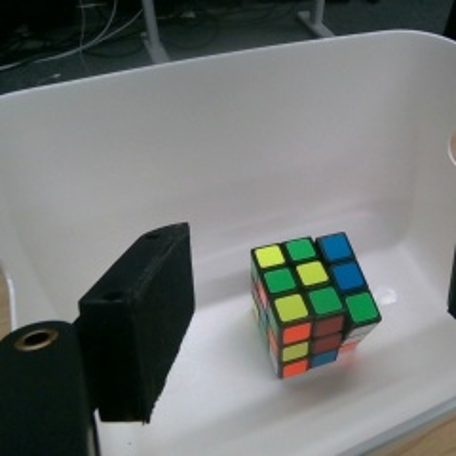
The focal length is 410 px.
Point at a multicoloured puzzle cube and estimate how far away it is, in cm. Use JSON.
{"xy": [316, 310], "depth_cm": 21.0}
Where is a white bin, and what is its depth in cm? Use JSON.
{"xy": [270, 145], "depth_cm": 25.6}
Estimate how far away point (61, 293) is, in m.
0.24
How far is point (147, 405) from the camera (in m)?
0.07
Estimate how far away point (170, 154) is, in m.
0.23
